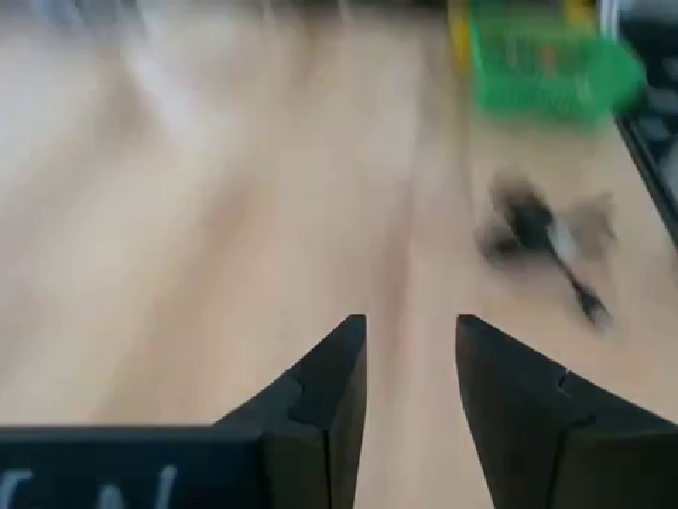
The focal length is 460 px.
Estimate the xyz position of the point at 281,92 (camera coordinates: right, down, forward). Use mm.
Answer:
(-60, -171, 491)

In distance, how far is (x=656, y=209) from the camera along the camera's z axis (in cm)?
37.1

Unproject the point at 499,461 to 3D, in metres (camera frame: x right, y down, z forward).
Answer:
(0.028, 0.037, 0.078)

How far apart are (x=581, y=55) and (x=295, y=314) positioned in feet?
1.36

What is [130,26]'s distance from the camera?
57.3cm

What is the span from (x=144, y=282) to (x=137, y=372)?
67 millimetres

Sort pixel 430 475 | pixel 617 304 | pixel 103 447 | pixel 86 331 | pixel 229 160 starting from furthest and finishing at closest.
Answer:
pixel 229 160 > pixel 617 304 > pixel 86 331 > pixel 430 475 > pixel 103 447

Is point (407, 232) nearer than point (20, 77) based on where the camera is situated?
Yes

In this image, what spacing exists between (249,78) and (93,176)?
0.21 m

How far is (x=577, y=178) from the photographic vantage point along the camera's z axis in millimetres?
399

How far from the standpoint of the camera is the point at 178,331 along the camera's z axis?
27.7 centimetres

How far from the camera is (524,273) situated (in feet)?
1.03

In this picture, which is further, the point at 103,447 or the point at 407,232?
the point at 407,232

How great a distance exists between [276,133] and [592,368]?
326 millimetres

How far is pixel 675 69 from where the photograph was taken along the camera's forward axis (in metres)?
0.58

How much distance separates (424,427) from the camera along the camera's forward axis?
0.777 ft

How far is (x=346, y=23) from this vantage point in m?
0.64
